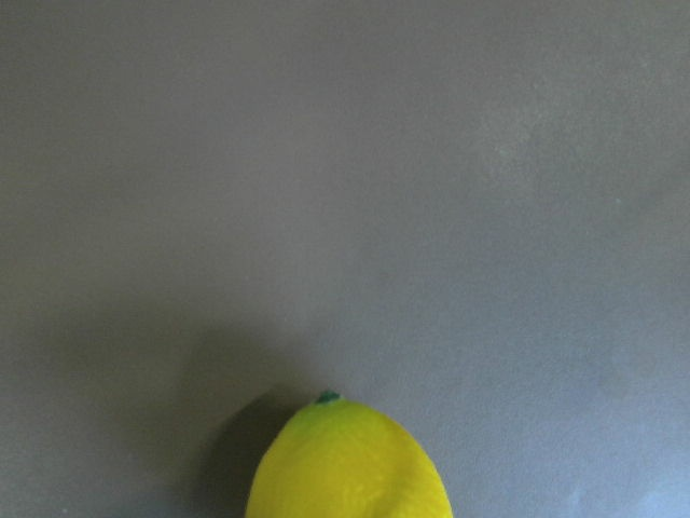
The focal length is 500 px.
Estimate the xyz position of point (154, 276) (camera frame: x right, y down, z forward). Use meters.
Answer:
(-0.066, 0.007, 0.172)

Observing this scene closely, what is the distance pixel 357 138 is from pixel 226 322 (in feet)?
0.264

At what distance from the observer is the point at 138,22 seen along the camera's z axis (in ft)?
0.555

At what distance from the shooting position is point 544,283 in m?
0.190

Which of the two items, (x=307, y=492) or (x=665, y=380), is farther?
(x=665, y=380)

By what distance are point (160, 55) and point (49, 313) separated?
0.314ft

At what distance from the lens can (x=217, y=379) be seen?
0.580 ft

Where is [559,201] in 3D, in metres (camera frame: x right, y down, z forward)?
(0.082, -0.021, 0.190)

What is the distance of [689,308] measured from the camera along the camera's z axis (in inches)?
7.79

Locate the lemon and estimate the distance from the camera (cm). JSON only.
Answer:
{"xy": [347, 464], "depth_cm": 13.7}

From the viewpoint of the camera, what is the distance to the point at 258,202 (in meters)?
0.175

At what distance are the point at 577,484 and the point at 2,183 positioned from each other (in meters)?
0.238

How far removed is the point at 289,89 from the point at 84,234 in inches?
3.40

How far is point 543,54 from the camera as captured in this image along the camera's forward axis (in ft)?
0.616

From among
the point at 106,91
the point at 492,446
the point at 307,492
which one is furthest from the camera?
the point at 492,446

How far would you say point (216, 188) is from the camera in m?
0.174

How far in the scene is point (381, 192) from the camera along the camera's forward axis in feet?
0.594
